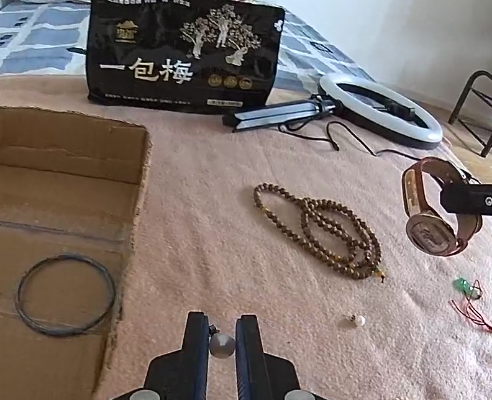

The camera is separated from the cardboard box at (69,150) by thirty-two centimetres.
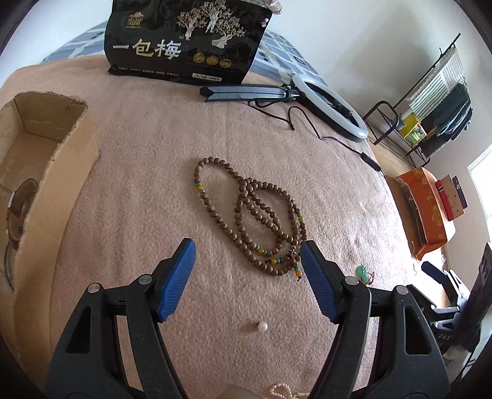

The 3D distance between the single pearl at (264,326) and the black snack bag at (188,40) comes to thirty-five centimetres.
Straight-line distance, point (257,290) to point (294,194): twelve centimetres.
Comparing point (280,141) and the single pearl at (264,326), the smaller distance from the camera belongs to the single pearl at (264,326).
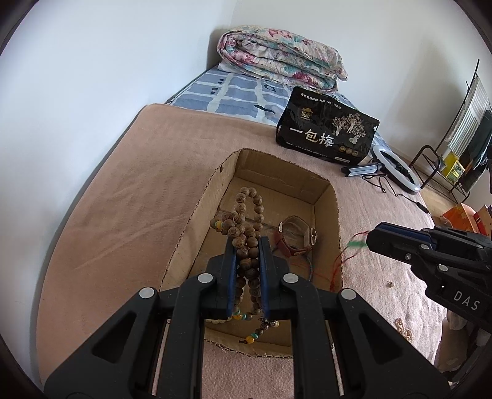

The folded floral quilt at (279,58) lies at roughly eighty-one centimetres from the camera.
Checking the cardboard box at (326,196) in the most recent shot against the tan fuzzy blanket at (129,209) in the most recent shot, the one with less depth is the tan fuzzy blanket.
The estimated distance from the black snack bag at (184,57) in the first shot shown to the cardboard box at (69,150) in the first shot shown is twenty centimetres.
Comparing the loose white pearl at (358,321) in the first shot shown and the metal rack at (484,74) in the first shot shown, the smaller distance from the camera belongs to the loose white pearl.
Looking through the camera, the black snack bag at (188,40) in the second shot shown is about nineteen centimetres away.
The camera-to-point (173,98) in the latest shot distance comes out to fifty-four centimetres.
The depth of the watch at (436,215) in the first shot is twenty centimetres.
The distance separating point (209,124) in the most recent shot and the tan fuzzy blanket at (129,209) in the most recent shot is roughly twenty-seven centimetres.
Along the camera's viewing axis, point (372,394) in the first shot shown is twenty-four centimetres out.
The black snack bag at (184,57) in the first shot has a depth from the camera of forty-four centimetres.
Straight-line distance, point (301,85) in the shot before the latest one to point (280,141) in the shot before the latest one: twenty-two centimetres.
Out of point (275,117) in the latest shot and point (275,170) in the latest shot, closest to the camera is point (275,170) in the latest shot.
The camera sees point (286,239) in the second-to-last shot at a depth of eighteen centimetres.
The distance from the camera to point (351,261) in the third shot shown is twenty-seven centimetres.
